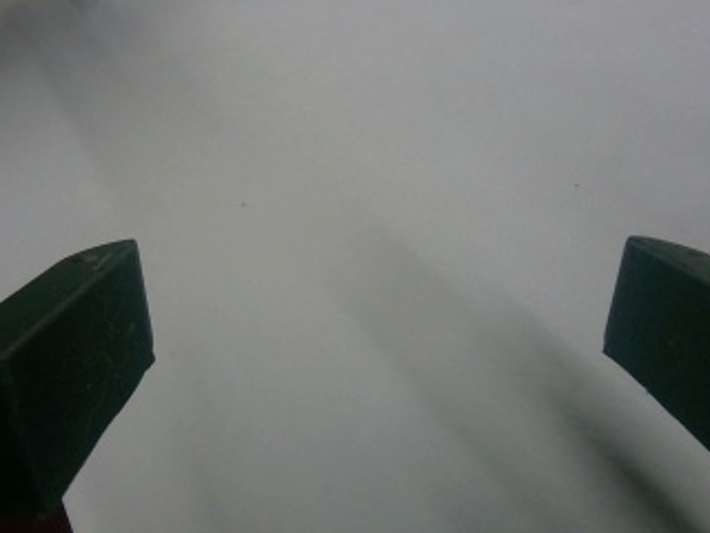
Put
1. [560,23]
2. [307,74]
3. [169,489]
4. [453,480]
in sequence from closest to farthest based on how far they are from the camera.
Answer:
[453,480] < [169,489] < [560,23] < [307,74]

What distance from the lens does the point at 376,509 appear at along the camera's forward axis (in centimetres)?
12.5

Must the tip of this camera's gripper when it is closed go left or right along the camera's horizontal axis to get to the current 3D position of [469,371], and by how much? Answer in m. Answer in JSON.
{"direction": "right", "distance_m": 0.025}

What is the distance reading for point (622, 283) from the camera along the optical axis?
0.273 feet

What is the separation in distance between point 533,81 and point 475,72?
22mm

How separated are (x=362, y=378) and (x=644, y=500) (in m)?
0.073

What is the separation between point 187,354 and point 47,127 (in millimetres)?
182

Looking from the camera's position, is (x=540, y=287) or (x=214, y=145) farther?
(x=214, y=145)

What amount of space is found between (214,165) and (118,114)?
0.270 ft

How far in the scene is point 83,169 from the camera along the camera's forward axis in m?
0.233

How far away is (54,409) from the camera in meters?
0.064

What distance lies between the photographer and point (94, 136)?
0.797 ft

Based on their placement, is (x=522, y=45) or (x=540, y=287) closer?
(x=540, y=287)

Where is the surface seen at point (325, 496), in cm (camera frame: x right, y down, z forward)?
(-0.8, 6.2, 13.1)

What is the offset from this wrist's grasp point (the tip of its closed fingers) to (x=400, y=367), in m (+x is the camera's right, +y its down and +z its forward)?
(0.007, 0.023, 0.027)

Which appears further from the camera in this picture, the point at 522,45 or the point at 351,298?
the point at 522,45

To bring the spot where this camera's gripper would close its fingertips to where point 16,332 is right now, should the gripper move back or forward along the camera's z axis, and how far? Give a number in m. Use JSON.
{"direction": "back", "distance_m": 0.053}

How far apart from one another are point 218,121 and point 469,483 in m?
0.177

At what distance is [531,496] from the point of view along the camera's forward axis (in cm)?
11.5

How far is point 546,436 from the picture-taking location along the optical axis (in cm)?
12.0

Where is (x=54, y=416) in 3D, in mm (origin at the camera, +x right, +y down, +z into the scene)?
(-41, 20, 64)

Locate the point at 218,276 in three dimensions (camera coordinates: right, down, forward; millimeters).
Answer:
(-50, 4, 176)

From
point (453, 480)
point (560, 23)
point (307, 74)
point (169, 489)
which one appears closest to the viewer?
point (453, 480)

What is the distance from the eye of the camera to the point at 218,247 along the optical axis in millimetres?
182

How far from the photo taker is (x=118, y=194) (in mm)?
216

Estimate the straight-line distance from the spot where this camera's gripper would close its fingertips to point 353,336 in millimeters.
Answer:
40
